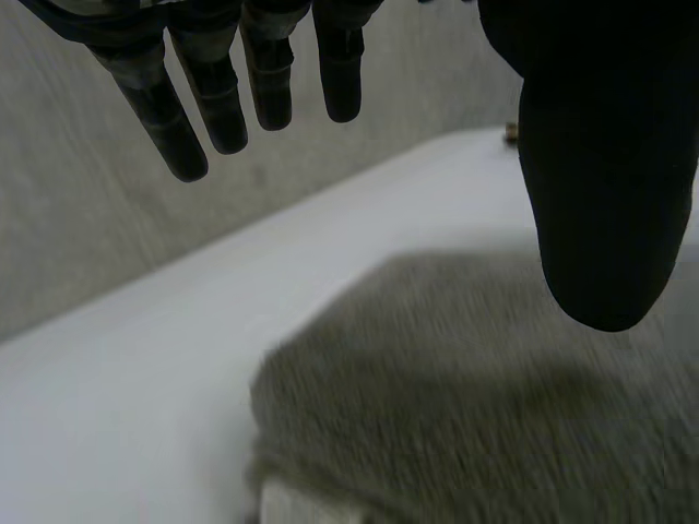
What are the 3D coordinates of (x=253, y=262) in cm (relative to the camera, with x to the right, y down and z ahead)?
(-11.9, -0.4, 52.7)

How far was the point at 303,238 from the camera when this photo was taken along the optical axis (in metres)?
0.554

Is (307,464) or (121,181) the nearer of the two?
(307,464)

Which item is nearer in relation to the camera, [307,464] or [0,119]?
[307,464]

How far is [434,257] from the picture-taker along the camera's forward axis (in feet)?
1.253

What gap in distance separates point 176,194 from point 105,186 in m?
0.096

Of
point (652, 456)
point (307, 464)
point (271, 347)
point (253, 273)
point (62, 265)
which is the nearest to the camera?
point (652, 456)

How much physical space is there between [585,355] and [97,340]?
457 mm

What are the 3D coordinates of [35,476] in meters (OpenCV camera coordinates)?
(-0.201, 0.135, 0.272)

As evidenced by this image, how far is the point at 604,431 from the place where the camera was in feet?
0.586

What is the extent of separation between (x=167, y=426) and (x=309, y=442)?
0.110 meters

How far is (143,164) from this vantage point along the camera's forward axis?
2.033 ft

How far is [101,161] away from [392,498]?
597mm

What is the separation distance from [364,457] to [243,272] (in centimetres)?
33.9

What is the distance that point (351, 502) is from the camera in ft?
0.610

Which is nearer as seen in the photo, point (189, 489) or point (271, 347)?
point (189, 489)

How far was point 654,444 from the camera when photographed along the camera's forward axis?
167mm

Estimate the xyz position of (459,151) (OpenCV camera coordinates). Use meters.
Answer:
(0.187, -0.198, 0.738)

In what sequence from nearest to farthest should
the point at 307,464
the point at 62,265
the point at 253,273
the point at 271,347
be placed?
the point at 307,464 → the point at 271,347 → the point at 253,273 → the point at 62,265

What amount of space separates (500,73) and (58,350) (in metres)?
1.029

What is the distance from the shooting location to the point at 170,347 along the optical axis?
37.9cm

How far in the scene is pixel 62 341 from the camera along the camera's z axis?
48.9 centimetres

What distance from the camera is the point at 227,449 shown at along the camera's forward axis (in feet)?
0.789
